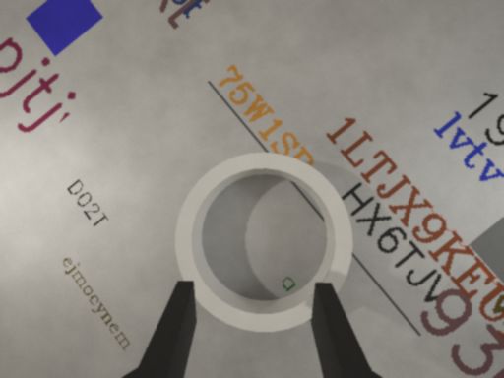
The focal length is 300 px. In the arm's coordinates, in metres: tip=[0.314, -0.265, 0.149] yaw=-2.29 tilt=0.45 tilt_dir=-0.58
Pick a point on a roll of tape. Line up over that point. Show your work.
Roll of tape: pixel (236, 303)
Going straight down, the gripper lands at: (261, 269)
Gap right in the image ≈ -0.012 m
Gap up in the image ≈ -0.016 m
Image right, in the arm's axes = (cos(yaw), sin(yaw)) = (cos(-2.29), sin(-2.29)) = (-0.659, -0.752)
Image up, in the arm's axes = (-sin(yaw), cos(yaw)) = (0.752, -0.659)
Move = gap right × image right + gap up × image up = -0.012 × (-0.659, -0.752) + (-0.016) × (0.752, -0.659) = (-0.004, 0.020) m
New position = tip + move = (0.314, -0.265) + (-0.004, 0.020) = (0.310, -0.245) m
Length of the move = √((-0.004)² + 0.020²) = 0.02040 m
Lined up before the move (within 0.02 m)? 0.02040 ≥ 0.02, so no
